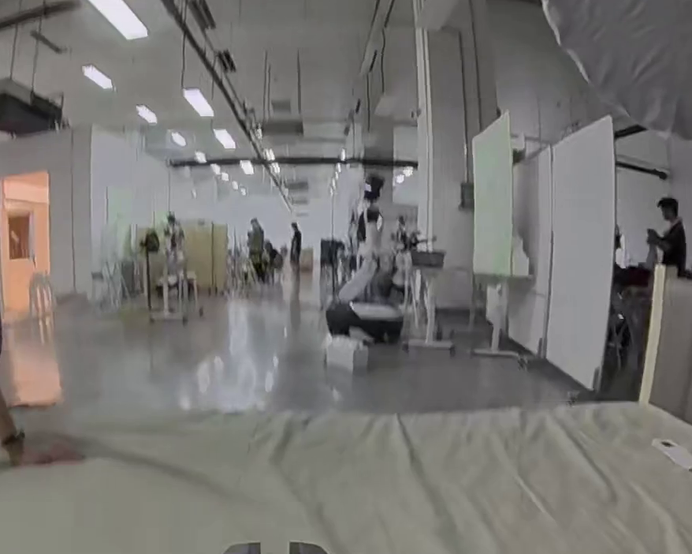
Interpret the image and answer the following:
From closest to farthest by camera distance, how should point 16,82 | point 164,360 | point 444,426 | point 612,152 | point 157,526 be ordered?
point 157,526, point 444,426, point 612,152, point 164,360, point 16,82

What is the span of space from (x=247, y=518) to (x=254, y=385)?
2.418 meters

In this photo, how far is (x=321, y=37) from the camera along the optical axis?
6758 millimetres

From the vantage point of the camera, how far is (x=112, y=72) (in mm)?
6502

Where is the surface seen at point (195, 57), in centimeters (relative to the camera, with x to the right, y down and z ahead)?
(-224.3, -361.9, 648.0)

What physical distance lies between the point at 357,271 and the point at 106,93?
568.7 cm

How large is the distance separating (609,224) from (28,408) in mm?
3018

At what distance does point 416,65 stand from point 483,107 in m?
1.505

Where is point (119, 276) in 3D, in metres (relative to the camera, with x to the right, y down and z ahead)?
(-3.460, -0.090, 6.326)

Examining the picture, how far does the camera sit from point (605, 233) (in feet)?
8.497

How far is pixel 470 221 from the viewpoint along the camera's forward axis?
5895 mm

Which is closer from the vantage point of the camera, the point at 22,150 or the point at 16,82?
the point at 16,82

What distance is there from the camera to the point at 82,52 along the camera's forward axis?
5985mm

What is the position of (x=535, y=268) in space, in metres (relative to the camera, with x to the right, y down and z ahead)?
(1.662, -0.114, 3.766)

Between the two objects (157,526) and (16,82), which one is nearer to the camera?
(157,526)

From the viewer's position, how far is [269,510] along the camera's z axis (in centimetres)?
57.1

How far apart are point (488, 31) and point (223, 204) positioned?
197.06 inches

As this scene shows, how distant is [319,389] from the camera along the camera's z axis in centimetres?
280.6

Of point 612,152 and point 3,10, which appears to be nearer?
point 612,152

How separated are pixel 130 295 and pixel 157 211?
169.7cm

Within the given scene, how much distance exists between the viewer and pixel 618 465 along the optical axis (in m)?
0.726

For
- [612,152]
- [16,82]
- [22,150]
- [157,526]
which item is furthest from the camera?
[22,150]

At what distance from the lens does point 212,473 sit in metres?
0.669
